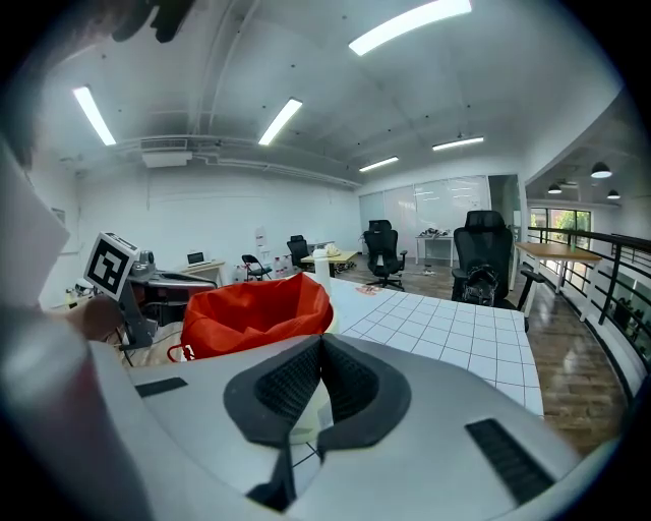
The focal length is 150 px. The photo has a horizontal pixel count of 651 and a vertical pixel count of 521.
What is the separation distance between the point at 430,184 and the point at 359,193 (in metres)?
2.71

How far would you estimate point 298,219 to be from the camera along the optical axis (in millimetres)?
4369

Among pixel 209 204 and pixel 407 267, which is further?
pixel 407 267

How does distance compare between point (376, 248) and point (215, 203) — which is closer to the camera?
point (376, 248)

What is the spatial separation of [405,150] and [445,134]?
1.39m

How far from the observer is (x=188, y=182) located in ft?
8.26

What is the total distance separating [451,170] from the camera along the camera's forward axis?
3327 millimetres

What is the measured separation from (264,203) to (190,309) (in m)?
4.13

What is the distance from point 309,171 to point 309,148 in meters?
1.00

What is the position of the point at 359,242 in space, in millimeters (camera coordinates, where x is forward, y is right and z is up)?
(6049, 1441, 600)

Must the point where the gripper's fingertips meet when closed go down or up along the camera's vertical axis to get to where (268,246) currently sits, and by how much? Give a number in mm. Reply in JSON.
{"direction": "up", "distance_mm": 333}

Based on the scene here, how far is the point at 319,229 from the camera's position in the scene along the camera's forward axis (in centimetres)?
487.3

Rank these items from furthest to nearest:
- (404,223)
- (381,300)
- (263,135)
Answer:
(404,223), (263,135), (381,300)

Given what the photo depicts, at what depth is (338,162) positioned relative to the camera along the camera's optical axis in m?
4.14

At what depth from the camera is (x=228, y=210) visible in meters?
3.16

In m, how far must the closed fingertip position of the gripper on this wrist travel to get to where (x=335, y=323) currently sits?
0.07

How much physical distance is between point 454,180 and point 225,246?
6292 millimetres

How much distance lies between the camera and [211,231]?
294.1cm

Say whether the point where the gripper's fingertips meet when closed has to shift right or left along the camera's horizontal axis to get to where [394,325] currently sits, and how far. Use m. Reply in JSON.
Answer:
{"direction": "right", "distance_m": 0.222}

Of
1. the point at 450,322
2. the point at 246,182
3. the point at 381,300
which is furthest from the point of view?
the point at 246,182

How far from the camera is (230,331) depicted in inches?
4.49

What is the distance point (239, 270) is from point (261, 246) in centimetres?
79.0

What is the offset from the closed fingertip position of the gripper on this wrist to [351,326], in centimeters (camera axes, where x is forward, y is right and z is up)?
(34.3, 9.3, -16.0)

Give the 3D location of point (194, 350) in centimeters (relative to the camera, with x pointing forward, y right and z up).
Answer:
(9.7, -11.1, -8.0)

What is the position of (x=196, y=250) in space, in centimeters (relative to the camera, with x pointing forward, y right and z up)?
(275.4, -272.0, 14.6)

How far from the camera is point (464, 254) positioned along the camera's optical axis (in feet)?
3.32

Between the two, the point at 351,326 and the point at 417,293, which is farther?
the point at 417,293
